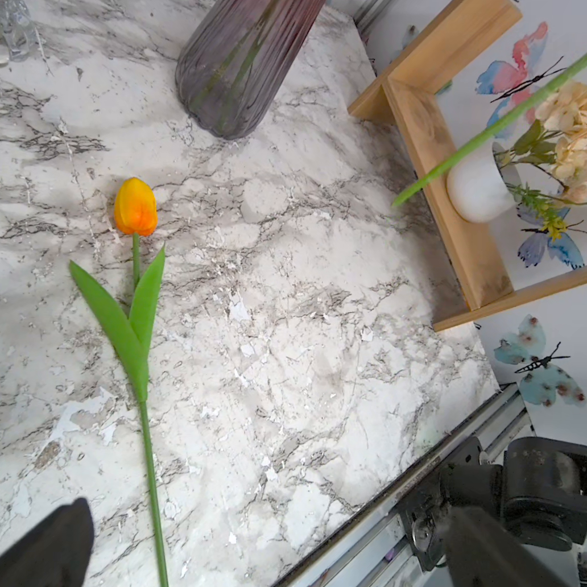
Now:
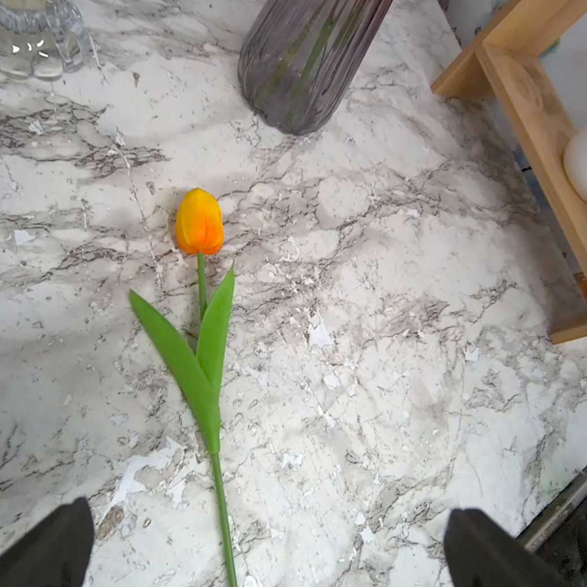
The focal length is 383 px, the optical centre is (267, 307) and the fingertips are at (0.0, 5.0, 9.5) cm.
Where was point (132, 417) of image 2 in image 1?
[70, 369]
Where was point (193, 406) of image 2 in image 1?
[124, 363]
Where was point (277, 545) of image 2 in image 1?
[194, 478]
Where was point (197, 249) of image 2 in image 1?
[133, 231]
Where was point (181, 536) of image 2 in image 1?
[110, 468]
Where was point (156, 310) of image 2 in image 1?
[94, 280]
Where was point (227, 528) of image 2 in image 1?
[152, 463]
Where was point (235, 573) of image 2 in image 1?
[157, 499]
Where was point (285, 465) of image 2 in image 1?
[204, 416]
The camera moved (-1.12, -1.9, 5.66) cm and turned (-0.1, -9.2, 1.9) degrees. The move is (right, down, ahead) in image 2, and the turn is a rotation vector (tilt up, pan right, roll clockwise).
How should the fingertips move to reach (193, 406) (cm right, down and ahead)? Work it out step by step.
Same point in image 1: (124, 363)
Lens distortion: small
Without the rotation = (124, 363) rotated by (0.1, 9.2, -1.9) degrees = (192, 363)
Disparity in y = 363 - 406 = -43 px
Pixels from centre = 363 - 307 = 56 px
Depth = (focal length × move down - pixels from centre × move ahead) / disparity = (383 × (-1.9) - 56 × 5.66) / (-43) = (-727.7 - 316.96) / (-43) = -1044.66 / (-43) = 24.3 cm
Right of the camera ≈ -4.7 cm
Down from the camera ≈ 5.8 cm
From the fingertips = (right, down, depth) - fingertips = (-4.7, 5.8, 24.3) - (0.0, 5.0, 9.5) = (-4.7, 0.8, 14.8) cm
Between the fingers? no
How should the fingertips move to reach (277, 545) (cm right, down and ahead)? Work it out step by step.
Same point in image 1: (194, 478)
Lens distortion: small
Without the rotation = (194, 478) rotated by (0.1, 9.2, -1.9) degrees = (262, 476)
Disparity in y = 476 - 545 = -69 px
Pixels from centre = 476 - 307 = 169 px
Depth = (focal length × move down - pixels from centre × move ahead) / disparity = (383 × (-1.9) - 169 × 5.66) / (-69) = (-727.7 - 956.54) / (-69) = -1684.24 / (-69) = 24.4 cm
Right of the camera ≈ 0.6 cm
Down from the camera ≈ 14.2 cm
From the fingertips = (right, down, depth) - fingertips = (0.6, 14.2, 24.4) - (0.0, 5.0, 9.5) = (0.6, 9.2, 14.9) cm
Between the fingers? no
